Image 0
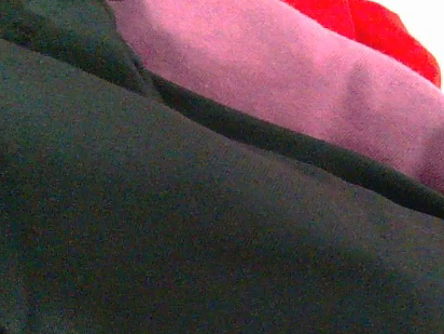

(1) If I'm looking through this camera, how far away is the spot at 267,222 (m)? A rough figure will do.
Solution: 0.09 metres.
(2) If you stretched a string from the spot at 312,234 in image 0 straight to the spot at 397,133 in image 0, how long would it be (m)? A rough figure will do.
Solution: 0.05 metres.
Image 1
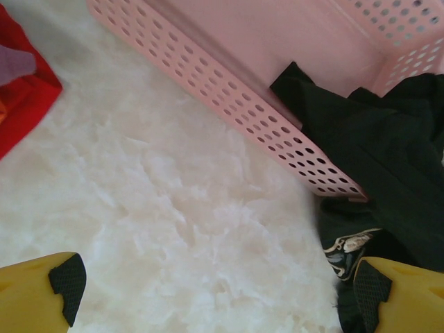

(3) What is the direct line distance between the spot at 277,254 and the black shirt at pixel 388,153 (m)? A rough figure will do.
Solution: 0.15 metres.
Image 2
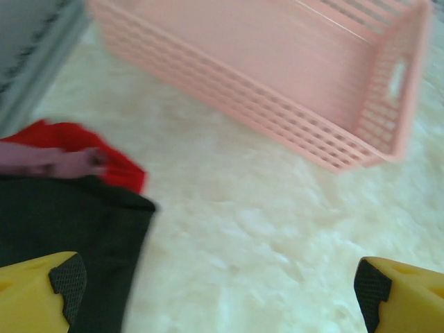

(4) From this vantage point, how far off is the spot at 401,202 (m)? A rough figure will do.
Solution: 0.34 metres.
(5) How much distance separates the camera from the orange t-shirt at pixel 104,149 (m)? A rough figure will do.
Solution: 0.27 metres.
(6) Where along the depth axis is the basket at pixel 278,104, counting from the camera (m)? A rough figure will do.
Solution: 0.26 metres.
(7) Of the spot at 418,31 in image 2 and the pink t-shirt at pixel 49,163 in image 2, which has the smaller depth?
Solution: The pink t-shirt at pixel 49,163 in image 2.
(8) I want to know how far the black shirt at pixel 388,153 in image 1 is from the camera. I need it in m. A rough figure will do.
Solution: 0.22 metres.
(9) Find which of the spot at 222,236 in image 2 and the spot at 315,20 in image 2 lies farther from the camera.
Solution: The spot at 315,20 in image 2.
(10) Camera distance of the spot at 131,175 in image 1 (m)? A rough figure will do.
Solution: 0.26 metres.
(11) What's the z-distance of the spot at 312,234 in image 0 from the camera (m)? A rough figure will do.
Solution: 0.09 metres.
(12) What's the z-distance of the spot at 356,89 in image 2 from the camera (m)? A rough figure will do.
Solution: 0.38 metres.
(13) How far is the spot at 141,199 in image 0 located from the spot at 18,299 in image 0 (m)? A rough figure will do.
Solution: 0.04 metres.
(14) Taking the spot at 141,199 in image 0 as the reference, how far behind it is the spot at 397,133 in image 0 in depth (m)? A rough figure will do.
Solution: 0.03 metres.
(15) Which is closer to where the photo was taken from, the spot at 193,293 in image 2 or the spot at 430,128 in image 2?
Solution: The spot at 193,293 in image 2.
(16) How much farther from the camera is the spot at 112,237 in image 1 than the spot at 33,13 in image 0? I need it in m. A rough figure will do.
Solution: 0.12 metres.
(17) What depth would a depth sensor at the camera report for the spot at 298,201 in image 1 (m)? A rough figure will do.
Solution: 0.31 metres.
